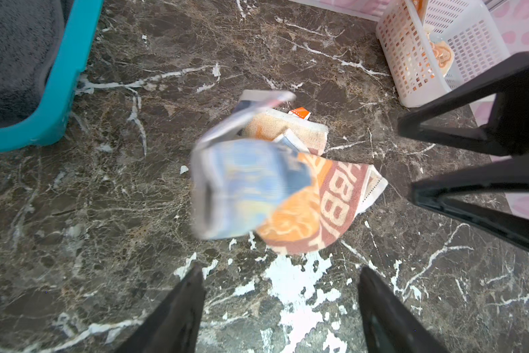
Is the teal basket at (69, 64) higher or lower than the gripper's aim point in the wrist camera, and by what distance?

Up 6.7 cm

Would the teal basket at (69, 64) remain out ahead of the end effector after it moves 4 cm forward? Reply YES or NO.

YES

Relative to my gripper, is the teal basket at (69, 64) on the left or the right?

Left

